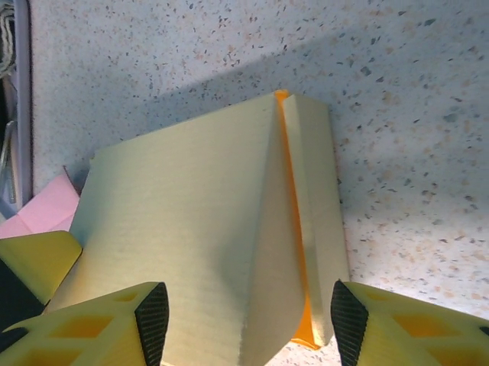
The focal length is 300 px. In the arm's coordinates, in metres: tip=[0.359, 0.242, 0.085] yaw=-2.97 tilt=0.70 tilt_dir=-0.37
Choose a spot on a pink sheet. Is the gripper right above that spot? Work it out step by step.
Pink sheet: at (50, 211)
Going straight down, the gripper lands at: (284, 273)
Offset right in the image ≈ -0.314 m
Offset up in the image ≈ -0.020 m (measured in the arm's xy plane; from this camera angle, the point appears above the landing spot)
Image right, in the arm's axes = (cos(yaw), sin(yaw)) = (cos(-2.97), sin(-2.97)) = (-0.985, -0.171)
Image up, in the arm's axes = (-sin(yaw), cos(yaw)) = (0.171, -0.985)
Move = offset right × image right + offset up × image up = -0.314 × (-0.985, -0.171) + (-0.020) × (0.171, -0.985) = (0.306, 0.073) m
Target = tip + move = (0.359, 0.242) + (0.306, 0.073) = (0.665, 0.315) m
Length of the move = √(0.306² + 0.073²) = 0.315 m
Lined up (within 0.02 m)? 0.315 ≥ 0.02, so no
